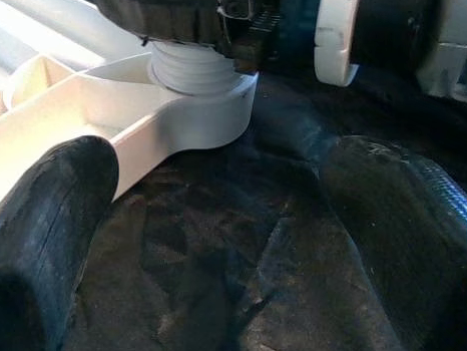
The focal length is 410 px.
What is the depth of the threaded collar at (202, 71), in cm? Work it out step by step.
Real span ≈ 4.4 cm
Edge pixels: (153, 65), (241, 77)
Apparent span = √((241 - 153)² + (77 - 65)²) = 89 px
Depth = focal length × real span / apparent span = 410 × 4.4 / 89 = 20.3 cm
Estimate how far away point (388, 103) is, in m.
0.227
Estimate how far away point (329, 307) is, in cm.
14.9
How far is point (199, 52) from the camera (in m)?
0.184
